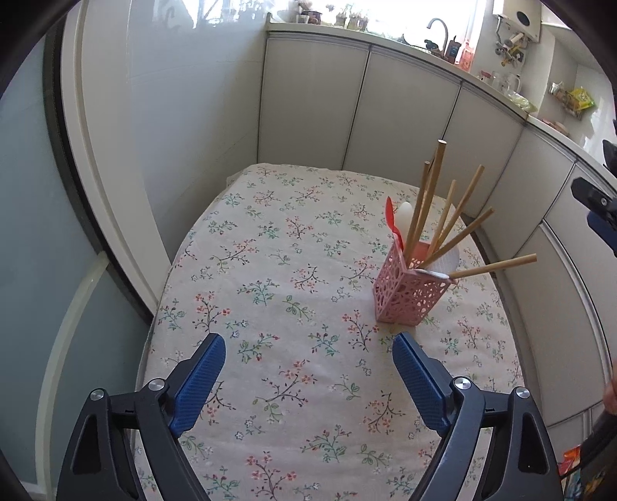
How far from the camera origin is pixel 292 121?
2.874 ft

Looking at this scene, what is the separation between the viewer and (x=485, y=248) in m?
1.01

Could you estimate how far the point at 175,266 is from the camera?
309mm

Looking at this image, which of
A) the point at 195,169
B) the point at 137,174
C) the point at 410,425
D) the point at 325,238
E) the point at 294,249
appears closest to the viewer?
the point at 137,174

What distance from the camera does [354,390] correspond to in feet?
0.85

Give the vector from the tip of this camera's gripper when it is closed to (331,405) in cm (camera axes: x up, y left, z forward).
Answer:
(-12.1, -2.5, 11.3)

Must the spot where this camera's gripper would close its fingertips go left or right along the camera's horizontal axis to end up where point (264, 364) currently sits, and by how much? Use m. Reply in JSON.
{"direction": "left", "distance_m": 0.053}

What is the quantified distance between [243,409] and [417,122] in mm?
1102

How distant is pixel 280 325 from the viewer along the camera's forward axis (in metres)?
0.30

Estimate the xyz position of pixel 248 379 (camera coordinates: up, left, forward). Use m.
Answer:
(-0.125, 0.071, 0.249)

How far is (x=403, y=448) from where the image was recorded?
212 mm

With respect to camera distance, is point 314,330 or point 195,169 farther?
point 195,169

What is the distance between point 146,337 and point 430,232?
0.58 metres

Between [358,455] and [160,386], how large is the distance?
0.24 meters

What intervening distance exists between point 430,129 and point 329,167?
0.51 m

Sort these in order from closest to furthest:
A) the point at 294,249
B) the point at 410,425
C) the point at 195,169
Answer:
1. the point at 410,425
2. the point at 294,249
3. the point at 195,169

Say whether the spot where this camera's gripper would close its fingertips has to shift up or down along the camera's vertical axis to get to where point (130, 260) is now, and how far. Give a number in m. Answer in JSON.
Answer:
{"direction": "up", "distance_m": 0.046}

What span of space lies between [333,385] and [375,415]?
0.215ft

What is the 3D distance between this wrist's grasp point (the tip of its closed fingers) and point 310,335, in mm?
174

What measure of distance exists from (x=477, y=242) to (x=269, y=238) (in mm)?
1217

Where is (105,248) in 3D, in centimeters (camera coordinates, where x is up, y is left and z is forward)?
(2.2, 20.0, 16.9)

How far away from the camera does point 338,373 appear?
0.887ft

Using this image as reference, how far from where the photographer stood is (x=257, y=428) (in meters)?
0.21

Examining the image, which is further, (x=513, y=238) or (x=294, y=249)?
(x=513, y=238)

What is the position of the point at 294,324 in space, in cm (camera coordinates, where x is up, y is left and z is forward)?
(-6.9, 2.0, 30.4)

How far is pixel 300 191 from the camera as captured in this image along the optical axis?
0.50 meters
